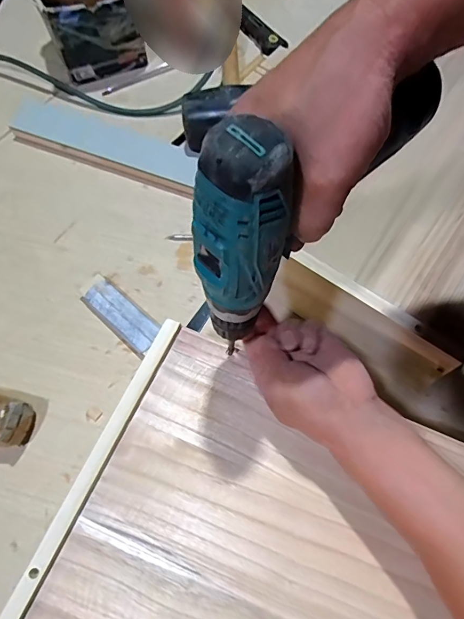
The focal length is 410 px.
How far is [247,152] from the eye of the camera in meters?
0.196

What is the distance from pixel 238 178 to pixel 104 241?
48.3cm

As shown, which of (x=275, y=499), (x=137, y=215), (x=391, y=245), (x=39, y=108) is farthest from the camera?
(x=39, y=108)

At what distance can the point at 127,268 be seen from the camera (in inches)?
24.03

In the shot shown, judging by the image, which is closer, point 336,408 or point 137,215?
point 336,408

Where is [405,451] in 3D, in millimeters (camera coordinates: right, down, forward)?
(135, 110, 295)

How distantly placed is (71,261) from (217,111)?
0.304 meters

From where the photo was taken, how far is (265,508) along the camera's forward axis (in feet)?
1.149

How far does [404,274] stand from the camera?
0.457 meters

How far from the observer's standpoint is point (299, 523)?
34.3 cm

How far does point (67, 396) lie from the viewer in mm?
529

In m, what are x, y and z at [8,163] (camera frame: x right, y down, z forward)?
(-0.357, -0.230, 0.723)

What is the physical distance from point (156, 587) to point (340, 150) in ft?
1.182

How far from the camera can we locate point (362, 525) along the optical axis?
1.111ft

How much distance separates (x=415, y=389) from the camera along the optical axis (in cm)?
50.6

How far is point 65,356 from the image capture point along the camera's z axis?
0.556 metres

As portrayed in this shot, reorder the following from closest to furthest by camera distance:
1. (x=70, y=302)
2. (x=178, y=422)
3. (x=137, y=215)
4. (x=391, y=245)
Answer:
1. (x=178, y=422)
2. (x=391, y=245)
3. (x=70, y=302)
4. (x=137, y=215)

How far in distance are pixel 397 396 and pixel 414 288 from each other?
0.497ft

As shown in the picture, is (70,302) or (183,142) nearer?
(70,302)

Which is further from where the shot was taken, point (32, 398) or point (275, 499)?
point (32, 398)

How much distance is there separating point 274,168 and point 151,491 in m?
0.301

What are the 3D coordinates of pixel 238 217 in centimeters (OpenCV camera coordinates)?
(0.4, -4.5, 21.2)

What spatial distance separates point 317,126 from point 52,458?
47.1cm
